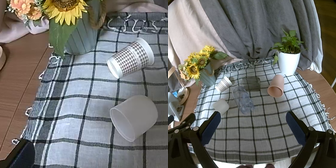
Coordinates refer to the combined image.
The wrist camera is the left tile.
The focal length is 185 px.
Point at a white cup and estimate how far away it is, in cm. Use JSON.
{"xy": [133, 117], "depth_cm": 29.1}
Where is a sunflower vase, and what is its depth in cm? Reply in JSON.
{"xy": [79, 35], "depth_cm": 44.3}
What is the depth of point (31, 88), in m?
0.44
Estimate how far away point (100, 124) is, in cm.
35.4
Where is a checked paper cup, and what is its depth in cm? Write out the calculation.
Location: (131, 58)
Endpoints: (123, 47), (138, 70)
Apparent size = √((138 - 123)² + (70 - 47)²) = 27 px
True size ≈ 6.2 cm
Depth = focal length · true size / apparent size = 185 · 6.2 / 27 = 42.5 cm
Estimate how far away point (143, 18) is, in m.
0.55
